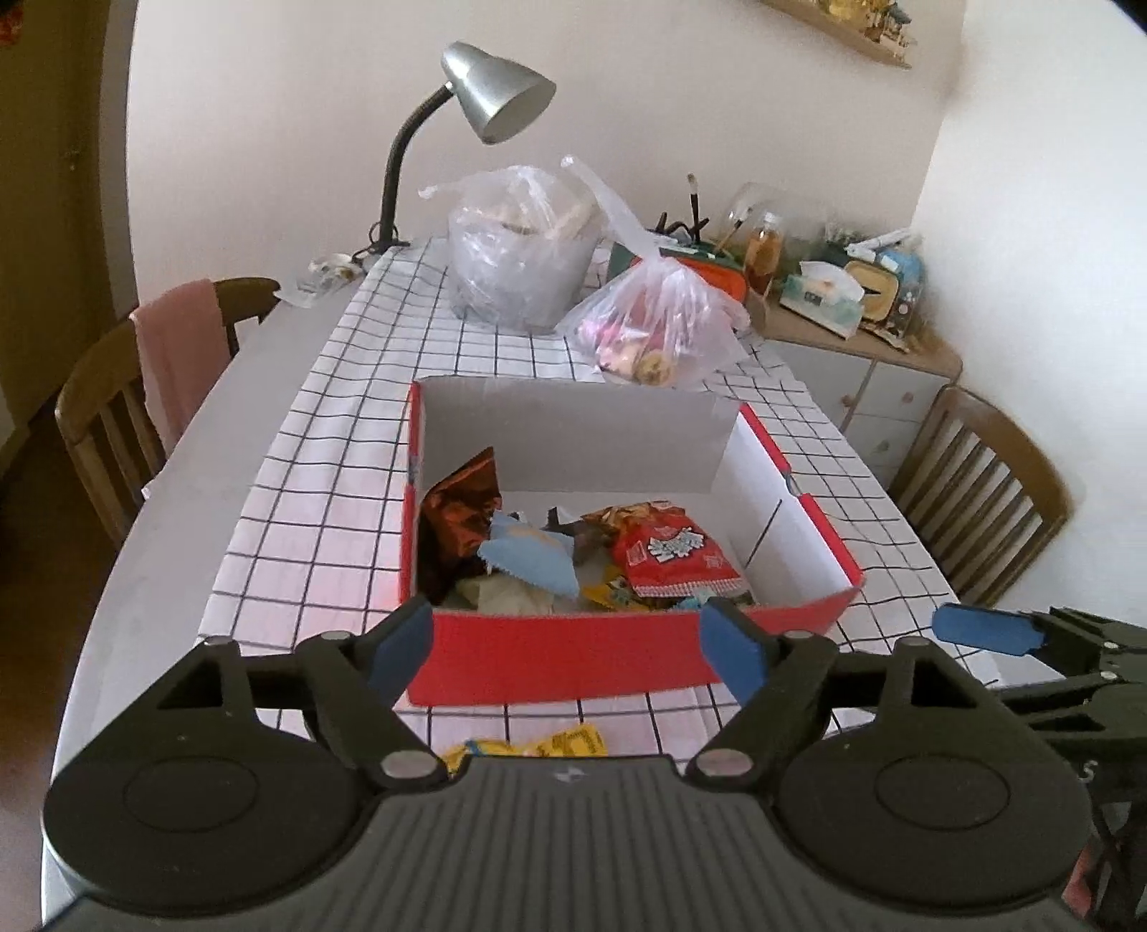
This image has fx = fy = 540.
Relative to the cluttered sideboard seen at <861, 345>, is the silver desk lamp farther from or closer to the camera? Closer
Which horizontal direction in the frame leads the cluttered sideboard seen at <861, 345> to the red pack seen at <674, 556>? Left
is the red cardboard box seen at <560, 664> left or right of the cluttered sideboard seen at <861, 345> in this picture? Left
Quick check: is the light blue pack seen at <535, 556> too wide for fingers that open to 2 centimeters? Yes
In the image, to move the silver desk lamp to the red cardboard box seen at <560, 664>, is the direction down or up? Down
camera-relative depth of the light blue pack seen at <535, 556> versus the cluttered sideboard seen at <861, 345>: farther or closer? Closer
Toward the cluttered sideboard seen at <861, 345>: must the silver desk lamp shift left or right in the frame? Right
